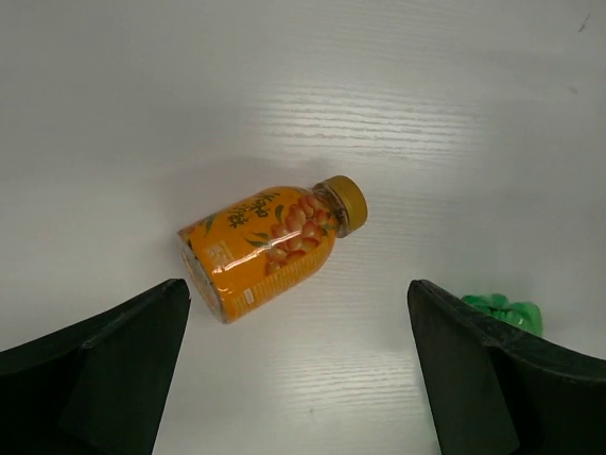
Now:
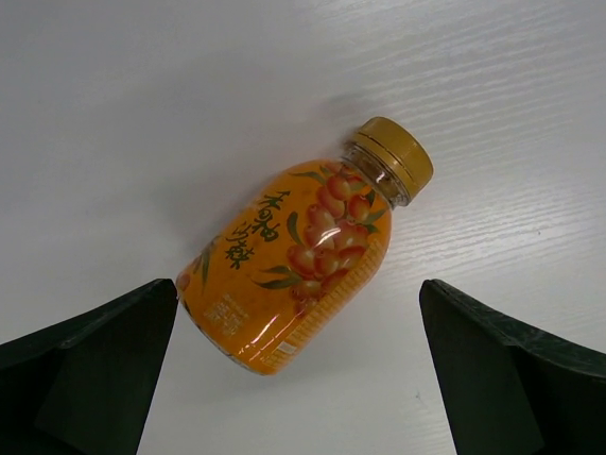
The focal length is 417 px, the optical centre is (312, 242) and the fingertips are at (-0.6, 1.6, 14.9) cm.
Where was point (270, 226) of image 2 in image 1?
[263, 209]
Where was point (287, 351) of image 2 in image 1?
[248, 299]
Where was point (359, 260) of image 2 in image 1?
[313, 249]
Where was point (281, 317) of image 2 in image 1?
[254, 269]
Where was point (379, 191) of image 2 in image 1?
[334, 215]
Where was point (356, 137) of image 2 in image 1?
[324, 181]
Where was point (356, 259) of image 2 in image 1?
[312, 248]
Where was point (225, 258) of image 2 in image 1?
[226, 220]
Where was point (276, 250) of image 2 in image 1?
[264, 223]
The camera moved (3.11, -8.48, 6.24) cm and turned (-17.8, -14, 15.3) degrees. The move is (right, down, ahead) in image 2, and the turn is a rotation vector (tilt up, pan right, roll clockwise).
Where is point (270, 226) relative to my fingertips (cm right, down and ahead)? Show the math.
In image 1: (263, 209)
Lens distortion: small
Corrected for the turn = (263, 209) rotated by (17.8, 14, -15.3) degrees = (339, 73)
Parallax in y = 73 - 226 = -153 px
Pixels from centre = 73 - 242 = -169 px
Depth = (focal length * move down - pixels from centre * move ahead) / parallax = (417 * (-8.48) - (-169) * 6.24) / (-153) = (-3536.16 - (-1054.56)) / (-153) = -2481.6 / (-153) = 16.2 cm
Right of the camera = (x - centre x) * depth / focal length = (270 - 312) * 16.2 / 417 = -1.6 cm
Down from the camera = (y - centre y) * depth / focal length = (226 - 242) * 16.2 / 417 = -0.6 cm
Offset = (right, down, depth) - fingertips = (-1.6, -0.6, 16.2) - (-0.6, 1.6, 14.9) = (-1.0, -2.2, 1.3) cm
Between the fingers? no
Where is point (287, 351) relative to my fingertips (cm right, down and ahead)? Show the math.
In image 1: (248, 299)
Lens distortion: small
Corrected for the turn = (248, 299) rotated by (17.8, 14, -15.3) degrees = (350, 170)
Parallax in y = 170 - 351 = -181 px
Pixels from centre = 170 - 242 = -72 px
Depth = (focal length * move down - pixels from centre * move ahead) / parallax = (417 * (-8.48) - (-72) * 6.24) / (-181) = (-3536.16 - (-449.28)) / (-181) = -3086.88 / (-181) = 17.1 cm
Right of the camera = (x - centre x) * depth / focal length = (287 - 312) * 17.1 / 417 = -1.0 cm
Down from the camera = (y - centre y) * depth / focal length = (351 - 242) * 17.1 / 417 = 4.5 cm
Offset = (right, down, depth) - fingertips = (-1.0, 4.5, 17.1) - (-0.6, 1.6, 14.9) = (-0.4, 2.9, 2.2) cm
Between the fingers? no
